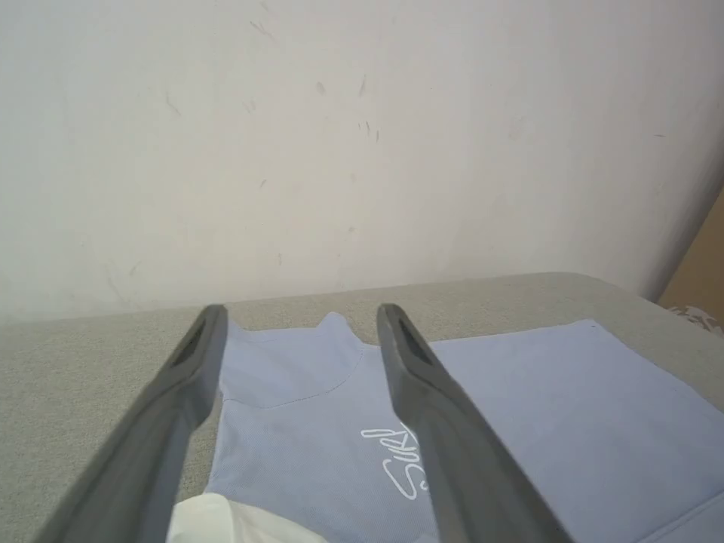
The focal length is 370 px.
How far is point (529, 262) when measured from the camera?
85.9 cm

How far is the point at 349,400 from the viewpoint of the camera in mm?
326

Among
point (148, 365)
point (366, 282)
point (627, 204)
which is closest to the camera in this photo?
point (148, 365)

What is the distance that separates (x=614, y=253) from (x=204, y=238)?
3.076ft

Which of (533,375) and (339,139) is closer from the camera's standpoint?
(533,375)

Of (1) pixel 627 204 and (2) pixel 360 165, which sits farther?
(1) pixel 627 204

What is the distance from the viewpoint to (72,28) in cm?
36.1

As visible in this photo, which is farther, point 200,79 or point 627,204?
point 627,204

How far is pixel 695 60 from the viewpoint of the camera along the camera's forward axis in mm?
754

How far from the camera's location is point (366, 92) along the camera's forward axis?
1.750ft

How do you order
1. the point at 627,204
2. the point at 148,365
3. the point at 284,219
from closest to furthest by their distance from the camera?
the point at 148,365
the point at 284,219
the point at 627,204

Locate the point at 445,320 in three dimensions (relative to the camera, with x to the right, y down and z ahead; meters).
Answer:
(0.096, 0.057, 0.457)

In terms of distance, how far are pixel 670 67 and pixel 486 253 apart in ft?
1.58

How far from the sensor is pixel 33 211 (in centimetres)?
43.3

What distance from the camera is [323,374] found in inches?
13.79

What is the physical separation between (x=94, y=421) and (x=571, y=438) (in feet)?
1.25

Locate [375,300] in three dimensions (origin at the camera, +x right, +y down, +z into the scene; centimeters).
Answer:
(1.5, 3.7, 48.7)

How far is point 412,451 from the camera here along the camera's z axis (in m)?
0.29

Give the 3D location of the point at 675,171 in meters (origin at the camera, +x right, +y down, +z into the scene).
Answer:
(0.700, -0.225, 0.896)

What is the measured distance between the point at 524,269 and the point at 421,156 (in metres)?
0.40

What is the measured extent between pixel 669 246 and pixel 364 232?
875 mm

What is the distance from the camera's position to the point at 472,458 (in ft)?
0.21

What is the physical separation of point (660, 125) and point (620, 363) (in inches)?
25.43
